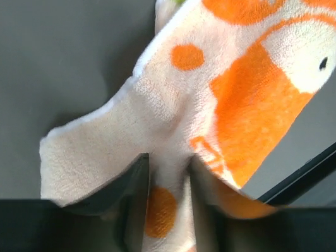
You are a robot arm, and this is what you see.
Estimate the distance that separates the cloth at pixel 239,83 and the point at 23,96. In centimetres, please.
Close to 13 centimetres.
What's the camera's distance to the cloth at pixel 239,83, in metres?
That's 0.15 metres.
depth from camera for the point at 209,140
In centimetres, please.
It's 15 centimetres away.
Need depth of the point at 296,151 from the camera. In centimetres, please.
It's roughly 25 centimetres from the lens.
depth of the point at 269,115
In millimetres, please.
The camera is 154 millimetres from the point at 269,115.
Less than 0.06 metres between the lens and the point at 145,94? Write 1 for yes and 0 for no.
0
